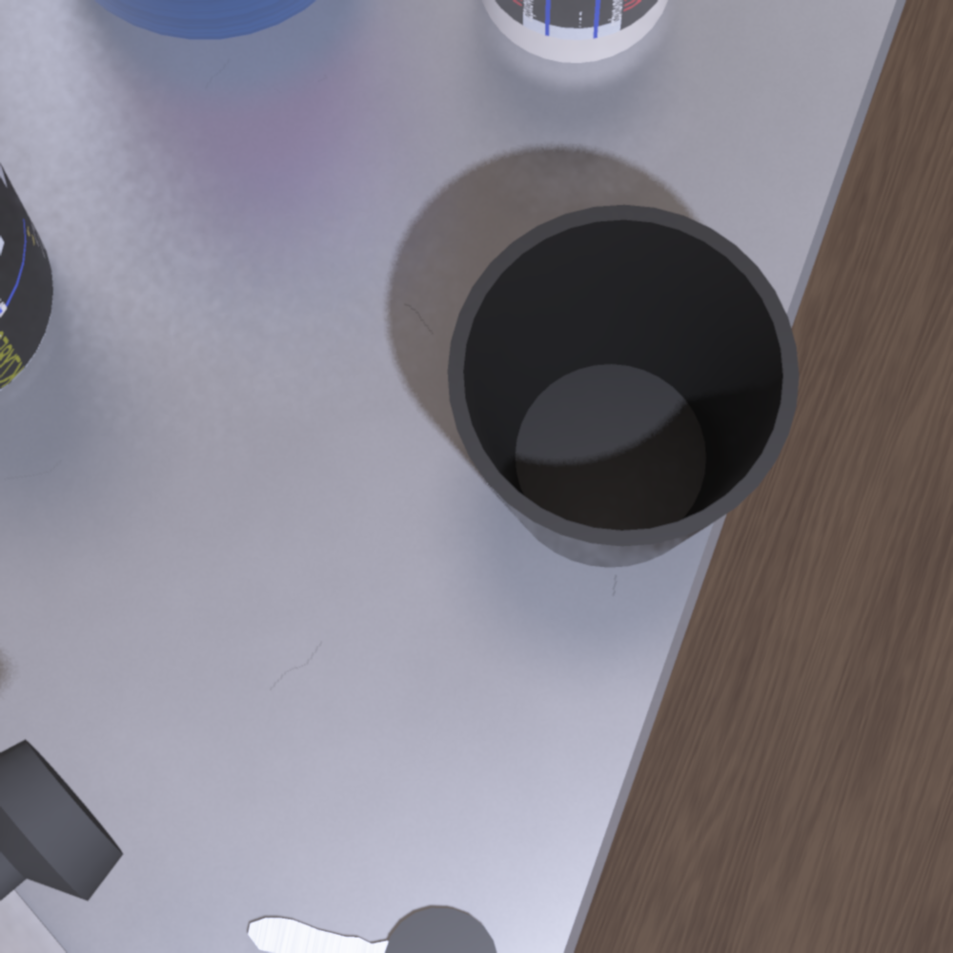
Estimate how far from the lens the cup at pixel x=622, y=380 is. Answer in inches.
26.0

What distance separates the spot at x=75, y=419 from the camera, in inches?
26.2

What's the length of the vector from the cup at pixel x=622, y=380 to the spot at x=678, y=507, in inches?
1.2

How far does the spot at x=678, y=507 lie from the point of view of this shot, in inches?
25.8

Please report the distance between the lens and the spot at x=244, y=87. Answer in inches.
26.7

